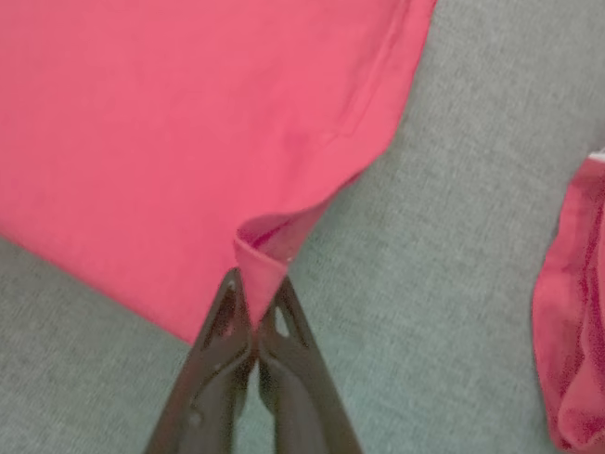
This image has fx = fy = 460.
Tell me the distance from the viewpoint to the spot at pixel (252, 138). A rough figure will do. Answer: ~17cm.
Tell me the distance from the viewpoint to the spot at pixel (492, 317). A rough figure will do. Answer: ~18cm.
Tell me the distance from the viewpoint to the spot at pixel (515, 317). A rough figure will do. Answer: ~18cm.
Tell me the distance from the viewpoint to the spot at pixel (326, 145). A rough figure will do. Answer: ~17cm.
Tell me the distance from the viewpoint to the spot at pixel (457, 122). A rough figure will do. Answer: ~20cm.
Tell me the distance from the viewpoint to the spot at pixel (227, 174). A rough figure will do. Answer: ~16cm.
